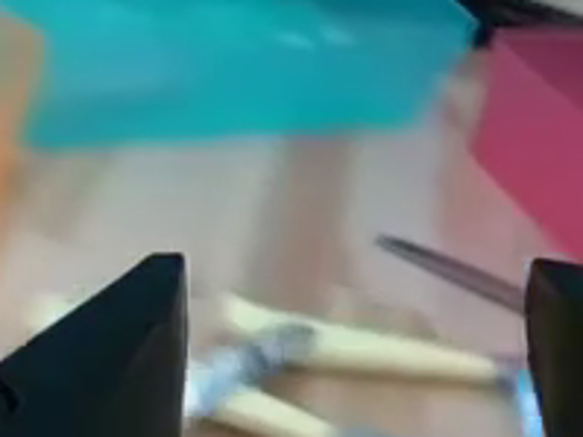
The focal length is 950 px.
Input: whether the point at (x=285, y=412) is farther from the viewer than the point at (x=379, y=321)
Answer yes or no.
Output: No
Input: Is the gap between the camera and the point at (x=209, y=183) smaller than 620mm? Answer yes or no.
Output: Yes
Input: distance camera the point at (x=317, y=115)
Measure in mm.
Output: 491mm
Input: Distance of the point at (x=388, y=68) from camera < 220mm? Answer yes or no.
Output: No
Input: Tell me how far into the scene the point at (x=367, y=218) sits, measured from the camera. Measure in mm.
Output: 450mm
